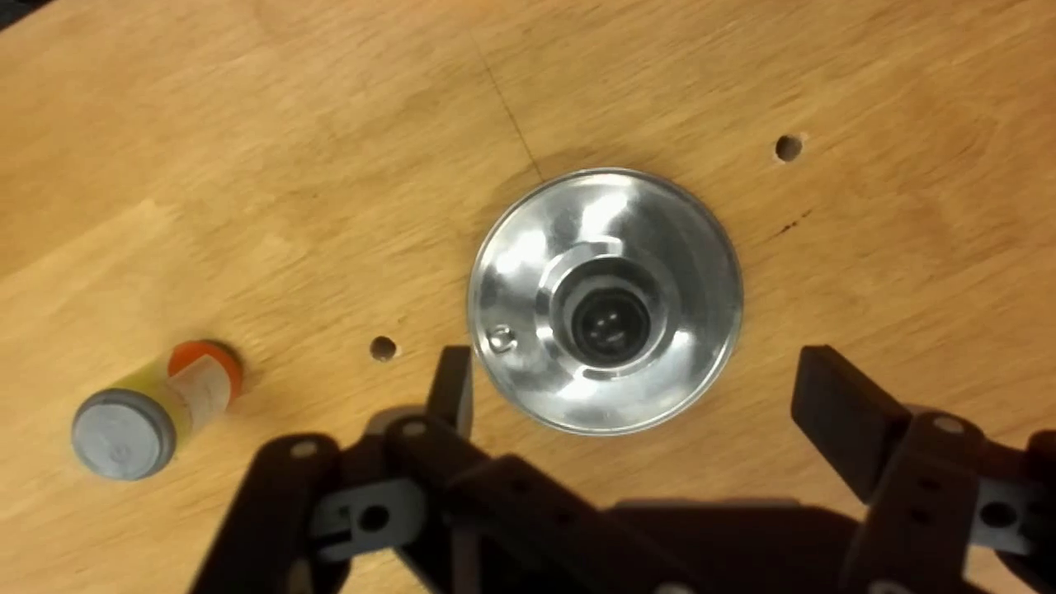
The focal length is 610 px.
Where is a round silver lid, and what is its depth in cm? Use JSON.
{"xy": [606, 294], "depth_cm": 18.9}
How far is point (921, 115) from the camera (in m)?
0.200
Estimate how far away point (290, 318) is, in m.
0.216
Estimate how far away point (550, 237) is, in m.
0.201
